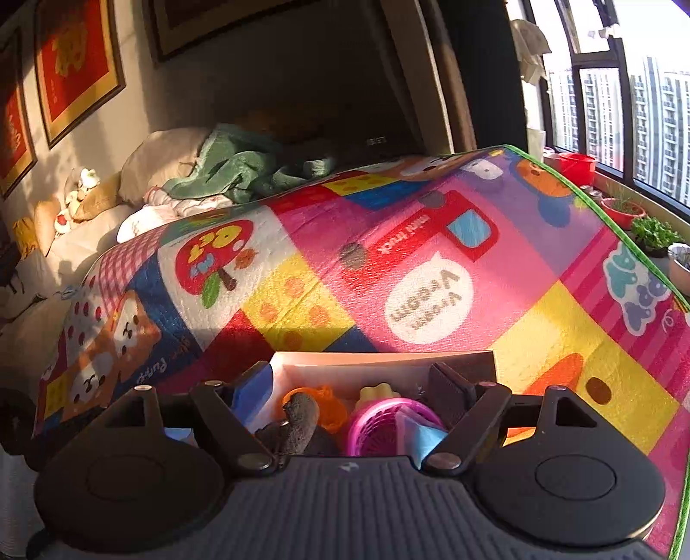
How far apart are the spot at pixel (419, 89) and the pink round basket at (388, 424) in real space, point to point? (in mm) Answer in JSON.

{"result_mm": 570}

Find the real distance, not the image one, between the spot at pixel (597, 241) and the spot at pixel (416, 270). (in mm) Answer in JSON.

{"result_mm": 220}

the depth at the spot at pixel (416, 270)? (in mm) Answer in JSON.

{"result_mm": 309}

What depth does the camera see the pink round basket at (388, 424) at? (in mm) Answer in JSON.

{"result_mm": 204}

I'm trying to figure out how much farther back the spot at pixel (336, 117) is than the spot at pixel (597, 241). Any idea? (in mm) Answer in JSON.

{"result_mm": 525}

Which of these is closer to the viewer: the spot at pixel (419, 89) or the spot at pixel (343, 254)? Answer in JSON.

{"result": "spot at pixel (343, 254)"}

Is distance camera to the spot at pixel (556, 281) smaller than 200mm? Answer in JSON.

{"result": false}

